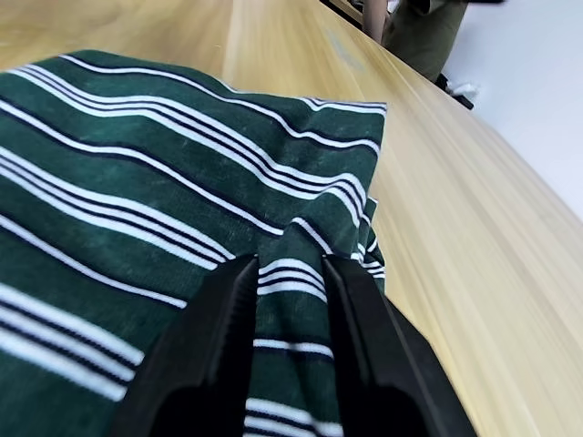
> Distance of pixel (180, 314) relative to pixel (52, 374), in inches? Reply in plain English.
The vector from pixel (52, 374) to pixel (180, 314) has a length of 1.2in.
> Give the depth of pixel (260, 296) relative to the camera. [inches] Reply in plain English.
The distance between the lens and pixel (260, 296) is 3.9in.
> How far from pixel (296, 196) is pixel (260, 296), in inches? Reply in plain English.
Measured in 3D, the distance from pixel (260, 296) to pixel (296, 196) is 2.1in.
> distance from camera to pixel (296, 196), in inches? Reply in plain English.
From the lens, pixel (296, 196) is about 5.2in away.
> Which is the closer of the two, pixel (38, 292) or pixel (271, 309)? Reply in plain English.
Of pixel (38, 292) and pixel (271, 309), nearest the camera position is pixel (38, 292).
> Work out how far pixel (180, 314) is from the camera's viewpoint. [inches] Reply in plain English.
Seen from the camera, pixel (180, 314) lies at a depth of 2.7in.
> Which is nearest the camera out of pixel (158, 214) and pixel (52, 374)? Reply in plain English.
Between pixel (158, 214) and pixel (52, 374), the one more in the foreground is pixel (52, 374).
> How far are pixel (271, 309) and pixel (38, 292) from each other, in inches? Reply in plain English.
The estimated distance from pixel (38, 292) to pixel (271, 309) is 2.6in.
